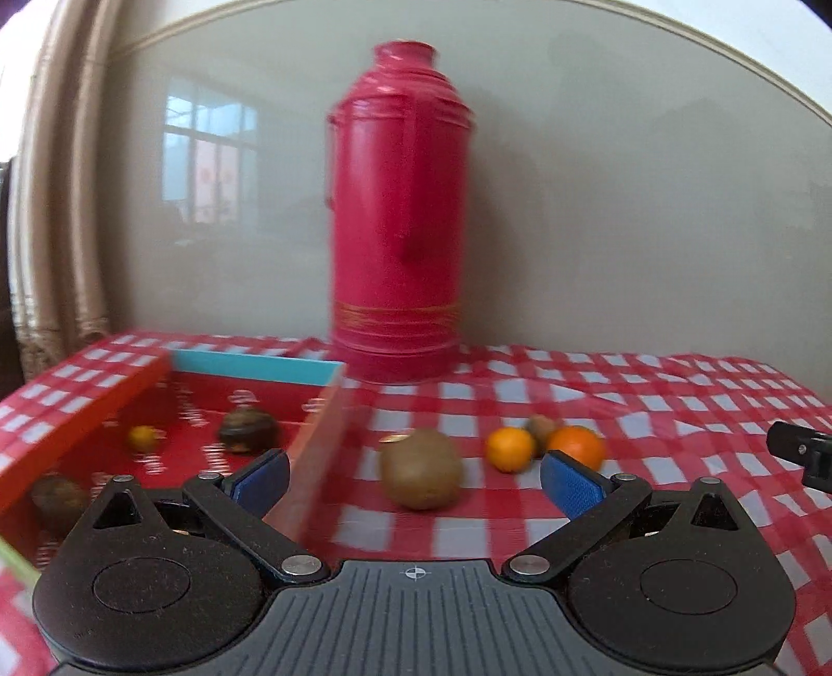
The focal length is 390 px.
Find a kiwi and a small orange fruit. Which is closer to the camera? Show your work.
Kiwi: at (420, 467), depth ≈ 21.5 cm
Small orange fruit: at (143, 438), depth ≈ 23.7 cm
Compare the depths: 21.5 < 23.7
Closer to the camera: kiwi
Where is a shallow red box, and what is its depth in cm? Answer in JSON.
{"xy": [312, 441], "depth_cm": 20.8}
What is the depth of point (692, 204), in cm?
43.2
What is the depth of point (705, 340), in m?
0.50
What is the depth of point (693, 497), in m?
0.07
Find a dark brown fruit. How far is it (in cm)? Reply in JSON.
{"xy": [244, 429], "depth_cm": 25.2}
